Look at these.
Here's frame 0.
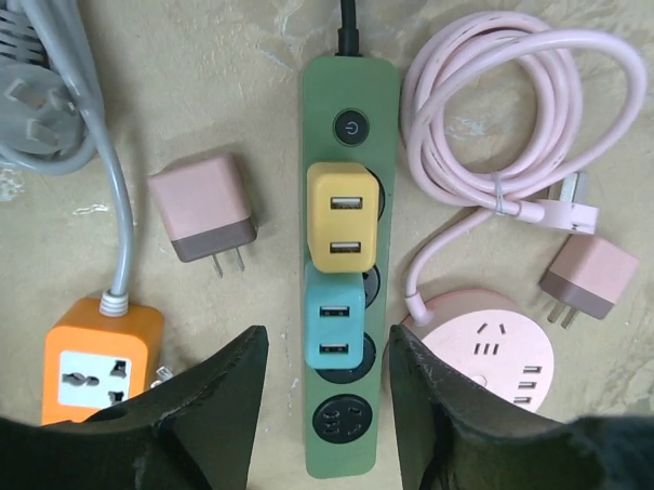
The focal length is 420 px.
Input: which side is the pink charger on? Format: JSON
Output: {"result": "left"}
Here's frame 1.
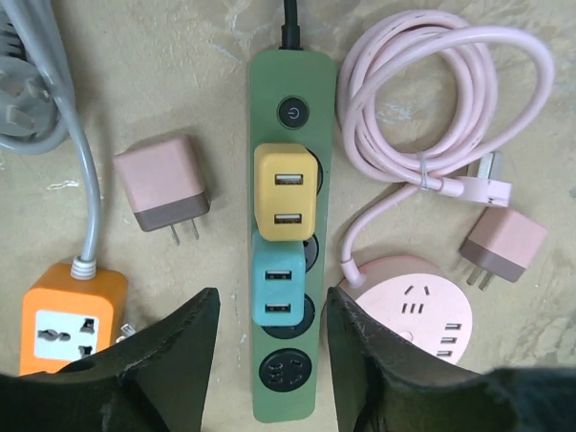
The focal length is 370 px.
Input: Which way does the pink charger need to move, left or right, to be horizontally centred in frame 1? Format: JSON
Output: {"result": "right"}
